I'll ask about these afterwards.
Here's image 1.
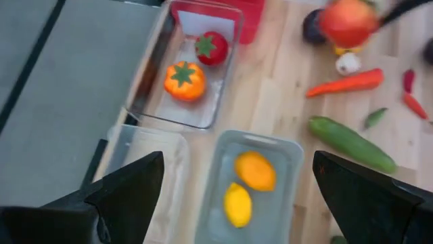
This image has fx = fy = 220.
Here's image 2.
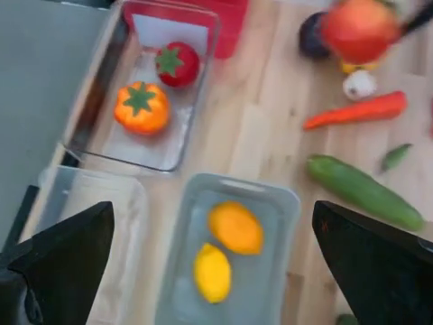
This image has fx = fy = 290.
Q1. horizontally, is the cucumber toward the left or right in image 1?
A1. right

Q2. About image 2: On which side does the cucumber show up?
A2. right

